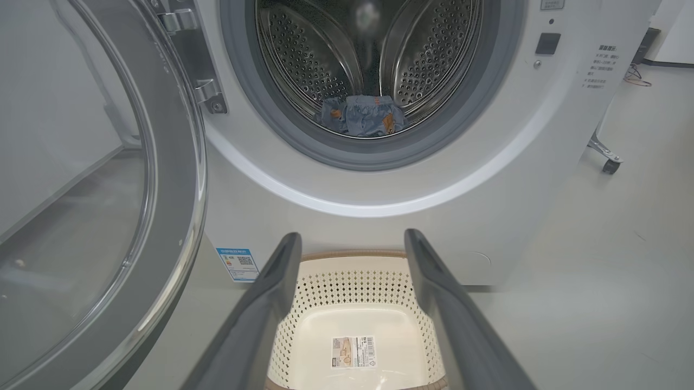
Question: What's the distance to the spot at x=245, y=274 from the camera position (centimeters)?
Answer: It's 53.5 centimeters away.

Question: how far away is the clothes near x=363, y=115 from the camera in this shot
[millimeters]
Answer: Depth: 455 millimeters.

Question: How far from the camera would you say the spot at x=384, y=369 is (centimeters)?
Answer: The spot at x=384, y=369 sits about 43.5 centimeters away.

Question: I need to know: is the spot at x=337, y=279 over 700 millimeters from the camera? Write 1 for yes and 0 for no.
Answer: 0

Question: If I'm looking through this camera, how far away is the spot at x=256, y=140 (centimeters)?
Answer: Roughly 36.5 centimeters.

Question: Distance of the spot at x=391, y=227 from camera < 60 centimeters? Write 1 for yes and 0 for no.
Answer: 1

